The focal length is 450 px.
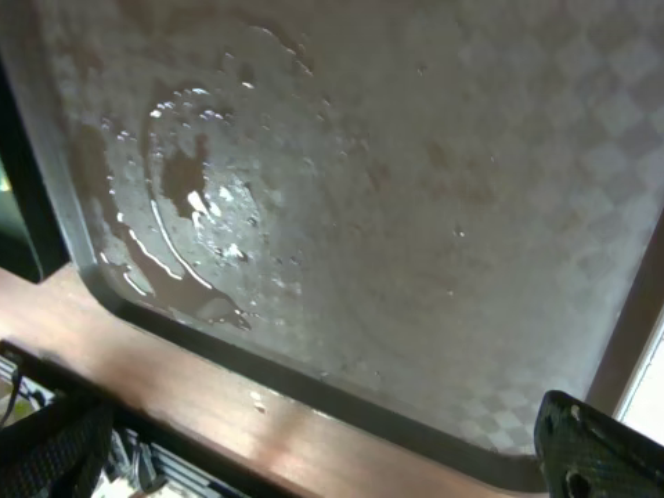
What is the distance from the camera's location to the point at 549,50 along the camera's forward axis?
0.541ft

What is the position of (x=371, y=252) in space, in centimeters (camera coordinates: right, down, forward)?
(2.1, 0.2, 24.4)

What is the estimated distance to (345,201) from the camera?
0.239 metres

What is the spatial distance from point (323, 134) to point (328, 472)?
0.903 feet

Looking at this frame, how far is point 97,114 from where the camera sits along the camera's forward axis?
0.307 m

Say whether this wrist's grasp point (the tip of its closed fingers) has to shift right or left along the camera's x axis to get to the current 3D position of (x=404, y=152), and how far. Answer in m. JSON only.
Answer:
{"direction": "right", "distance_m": 0.036}

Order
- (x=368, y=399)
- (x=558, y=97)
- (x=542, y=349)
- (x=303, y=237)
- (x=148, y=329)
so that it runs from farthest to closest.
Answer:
(x=148, y=329)
(x=368, y=399)
(x=303, y=237)
(x=542, y=349)
(x=558, y=97)

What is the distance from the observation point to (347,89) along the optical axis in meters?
0.210

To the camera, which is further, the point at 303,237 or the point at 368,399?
the point at 368,399

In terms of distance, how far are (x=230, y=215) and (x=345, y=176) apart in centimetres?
9.1

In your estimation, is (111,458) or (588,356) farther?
(111,458)

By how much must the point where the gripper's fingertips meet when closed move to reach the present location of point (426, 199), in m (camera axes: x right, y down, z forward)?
(0.047, -0.058, 0.120)

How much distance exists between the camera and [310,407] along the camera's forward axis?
0.311 meters

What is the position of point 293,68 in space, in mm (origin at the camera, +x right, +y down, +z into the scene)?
(-19, -89, 219)

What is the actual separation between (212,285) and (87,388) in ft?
1.104

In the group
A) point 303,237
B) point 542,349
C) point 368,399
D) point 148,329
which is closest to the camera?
point 542,349

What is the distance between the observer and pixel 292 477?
396 mm

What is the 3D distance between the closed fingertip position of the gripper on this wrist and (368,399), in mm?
215

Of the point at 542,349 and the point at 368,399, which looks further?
the point at 368,399

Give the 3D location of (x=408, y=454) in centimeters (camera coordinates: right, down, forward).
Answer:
(5.2, 13.9, 30.5)

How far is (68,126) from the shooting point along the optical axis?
0.329 meters

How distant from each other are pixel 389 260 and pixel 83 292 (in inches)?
13.36

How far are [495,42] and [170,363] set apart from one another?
36.9 centimetres

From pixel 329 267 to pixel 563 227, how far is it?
12.5 centimetres

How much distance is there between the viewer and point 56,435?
0.075 m

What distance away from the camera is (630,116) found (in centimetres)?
16.2

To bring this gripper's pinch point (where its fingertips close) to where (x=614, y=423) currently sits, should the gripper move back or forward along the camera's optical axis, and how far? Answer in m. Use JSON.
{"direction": "back", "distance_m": 0.018}
